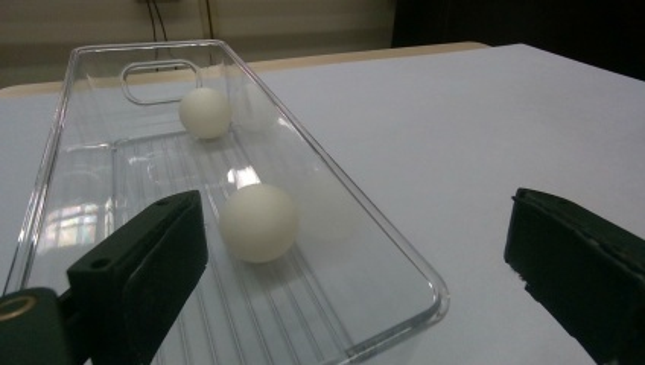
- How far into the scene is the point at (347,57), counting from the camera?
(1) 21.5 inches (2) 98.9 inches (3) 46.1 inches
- (1) 21.5 inches
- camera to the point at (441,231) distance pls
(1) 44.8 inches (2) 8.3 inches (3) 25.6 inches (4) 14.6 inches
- (2) 8.3 inches
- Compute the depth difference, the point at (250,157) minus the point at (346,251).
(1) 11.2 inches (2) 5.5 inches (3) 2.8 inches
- (3) 2.8 inches
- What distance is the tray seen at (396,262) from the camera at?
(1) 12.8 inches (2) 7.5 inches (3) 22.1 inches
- (2) 7.5 inches
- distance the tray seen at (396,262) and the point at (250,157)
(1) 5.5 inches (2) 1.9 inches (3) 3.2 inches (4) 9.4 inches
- (1) 5.5 inches
